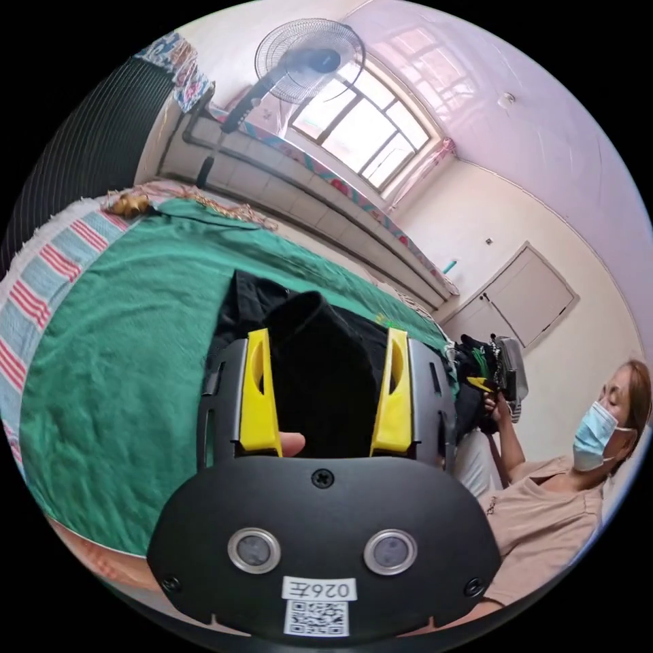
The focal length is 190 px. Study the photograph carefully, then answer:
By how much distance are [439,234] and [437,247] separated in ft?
1.160

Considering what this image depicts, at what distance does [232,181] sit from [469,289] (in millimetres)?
3879

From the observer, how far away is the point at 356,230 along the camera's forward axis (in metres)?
1.730

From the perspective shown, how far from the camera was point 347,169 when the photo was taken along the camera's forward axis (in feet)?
10.165

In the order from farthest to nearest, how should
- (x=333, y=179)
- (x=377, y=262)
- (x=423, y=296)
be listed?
(x=423, y=296) > (x=377, y=262) > (x=333, y=179)

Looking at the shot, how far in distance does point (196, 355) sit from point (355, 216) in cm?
180.0

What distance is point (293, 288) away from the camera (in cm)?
61.4

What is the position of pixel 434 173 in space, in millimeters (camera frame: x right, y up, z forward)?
(2627, 3861, 3273)

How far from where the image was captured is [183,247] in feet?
1.307

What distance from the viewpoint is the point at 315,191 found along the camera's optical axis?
1324 millimetres

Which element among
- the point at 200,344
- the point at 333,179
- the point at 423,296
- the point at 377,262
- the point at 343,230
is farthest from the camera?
the point at 423,296

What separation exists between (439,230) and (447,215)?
45.3 cm

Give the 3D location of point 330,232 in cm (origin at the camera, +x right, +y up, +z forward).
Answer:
(2.3, 94.2, 167.7)

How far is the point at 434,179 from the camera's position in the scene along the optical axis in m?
3.419

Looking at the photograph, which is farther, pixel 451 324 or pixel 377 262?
pixel 451 324

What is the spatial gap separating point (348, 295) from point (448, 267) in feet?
11.011

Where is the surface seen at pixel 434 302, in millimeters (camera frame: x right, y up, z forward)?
(2017, 551, 3249)

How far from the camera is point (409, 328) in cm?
108.3

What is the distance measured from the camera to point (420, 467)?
47 mm

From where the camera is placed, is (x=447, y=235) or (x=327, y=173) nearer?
(x=327, y=173)

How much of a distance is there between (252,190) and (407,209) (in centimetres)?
440.8

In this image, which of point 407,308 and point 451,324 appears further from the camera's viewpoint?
point 451,324

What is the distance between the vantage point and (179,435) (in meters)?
0.185
